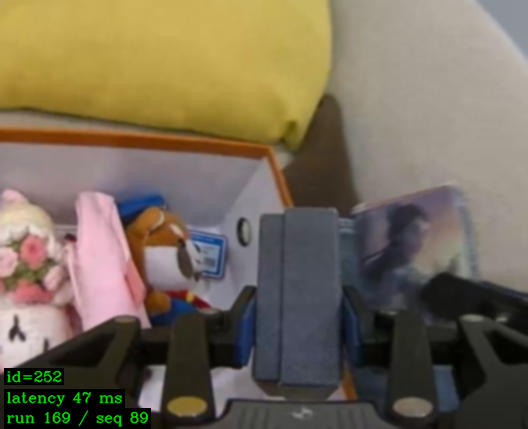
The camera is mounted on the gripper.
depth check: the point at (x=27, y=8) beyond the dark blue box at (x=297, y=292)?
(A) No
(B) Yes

(B) Yes

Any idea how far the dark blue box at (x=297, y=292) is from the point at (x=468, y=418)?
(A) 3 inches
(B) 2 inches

(A) 3 inches

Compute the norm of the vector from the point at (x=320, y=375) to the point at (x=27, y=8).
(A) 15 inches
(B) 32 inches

(A) 15 inches

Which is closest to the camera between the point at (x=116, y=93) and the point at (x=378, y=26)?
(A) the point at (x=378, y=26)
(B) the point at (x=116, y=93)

(B) the point at (x=116, y=93)

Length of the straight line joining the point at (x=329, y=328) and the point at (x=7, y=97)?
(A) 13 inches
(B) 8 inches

(A) 13 inches

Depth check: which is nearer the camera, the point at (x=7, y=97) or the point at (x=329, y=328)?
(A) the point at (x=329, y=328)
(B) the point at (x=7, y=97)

(A) the point at (x=329, y=328)

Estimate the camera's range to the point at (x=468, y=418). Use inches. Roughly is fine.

2 inches.

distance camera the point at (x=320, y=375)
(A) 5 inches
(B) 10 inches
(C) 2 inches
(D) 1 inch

(A) 5 inches

